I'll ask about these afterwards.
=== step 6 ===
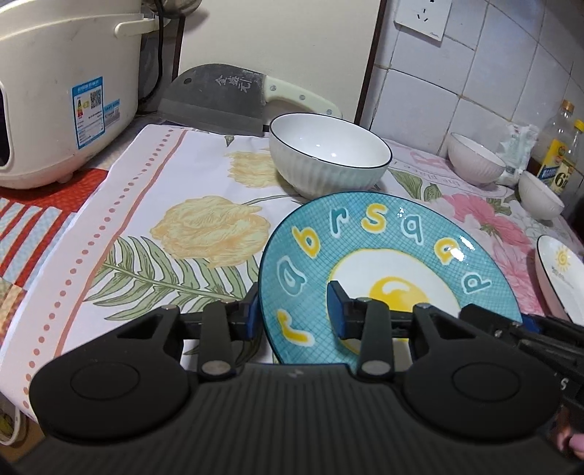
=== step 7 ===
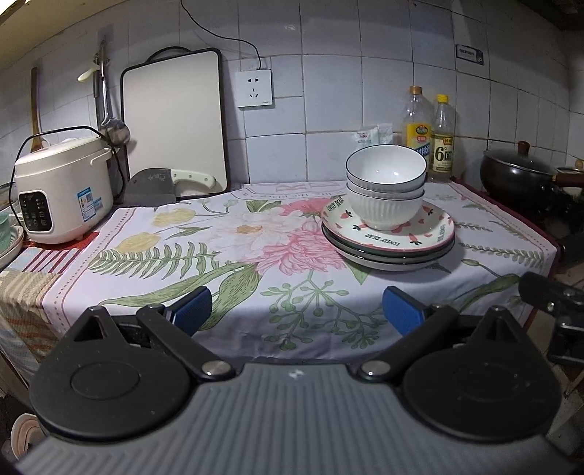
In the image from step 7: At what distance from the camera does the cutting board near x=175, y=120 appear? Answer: 0.576 m.
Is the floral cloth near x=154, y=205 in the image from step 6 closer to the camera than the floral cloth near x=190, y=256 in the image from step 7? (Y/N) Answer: Y.
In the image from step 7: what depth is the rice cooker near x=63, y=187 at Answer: 0.397 m.
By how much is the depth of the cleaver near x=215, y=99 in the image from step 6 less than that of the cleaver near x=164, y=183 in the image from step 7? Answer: 0.275 m.
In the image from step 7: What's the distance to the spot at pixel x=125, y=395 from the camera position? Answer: 0.043 m.
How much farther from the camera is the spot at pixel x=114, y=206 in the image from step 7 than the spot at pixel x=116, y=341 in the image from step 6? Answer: 0.554 m.
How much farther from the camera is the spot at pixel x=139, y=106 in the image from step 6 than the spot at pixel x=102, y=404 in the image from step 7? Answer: 0.332 m.
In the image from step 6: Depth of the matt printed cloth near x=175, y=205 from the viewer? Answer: 0.217 m.
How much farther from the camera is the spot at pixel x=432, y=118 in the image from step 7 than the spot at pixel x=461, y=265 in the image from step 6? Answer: 0.424 m.
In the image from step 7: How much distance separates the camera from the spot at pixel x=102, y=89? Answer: 0.520 m.
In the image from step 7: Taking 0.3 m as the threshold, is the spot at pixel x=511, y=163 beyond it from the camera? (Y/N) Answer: Y.
